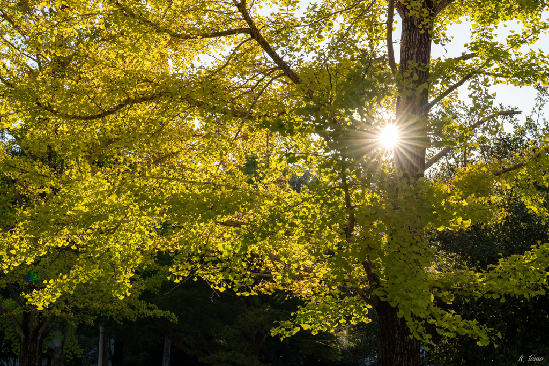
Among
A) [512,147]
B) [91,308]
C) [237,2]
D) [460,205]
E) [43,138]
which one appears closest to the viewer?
[460,205]

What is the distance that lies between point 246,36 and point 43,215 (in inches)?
186

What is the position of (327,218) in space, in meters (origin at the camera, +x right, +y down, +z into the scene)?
(0.69, 0.47, 5.28)

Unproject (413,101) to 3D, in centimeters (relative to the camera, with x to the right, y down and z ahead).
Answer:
(214, -126, 625)

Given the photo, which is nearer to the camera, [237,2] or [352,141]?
[352,141]

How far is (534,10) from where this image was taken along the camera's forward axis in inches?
246

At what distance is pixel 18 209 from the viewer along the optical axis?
10617 mm

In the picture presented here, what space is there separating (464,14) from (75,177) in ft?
26.6

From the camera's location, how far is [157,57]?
7465 mm

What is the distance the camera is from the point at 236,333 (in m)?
17.2

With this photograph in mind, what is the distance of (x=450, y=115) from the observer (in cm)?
681

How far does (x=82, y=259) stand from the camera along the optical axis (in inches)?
344

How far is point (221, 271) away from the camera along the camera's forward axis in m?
8.00

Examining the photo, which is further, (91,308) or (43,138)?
(91,308)

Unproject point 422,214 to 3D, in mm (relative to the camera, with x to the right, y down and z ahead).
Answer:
(1545, 324, 4223)

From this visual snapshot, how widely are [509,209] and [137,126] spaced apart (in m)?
9.97

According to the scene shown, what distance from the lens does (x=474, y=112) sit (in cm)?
465

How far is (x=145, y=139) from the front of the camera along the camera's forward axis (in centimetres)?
652

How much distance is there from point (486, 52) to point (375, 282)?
3.67 m

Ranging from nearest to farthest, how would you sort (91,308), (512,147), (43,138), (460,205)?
(460,205), (43,138), (512,147), (91,308)

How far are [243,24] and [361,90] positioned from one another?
12.2ft

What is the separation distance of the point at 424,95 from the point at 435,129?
1944 millimetres
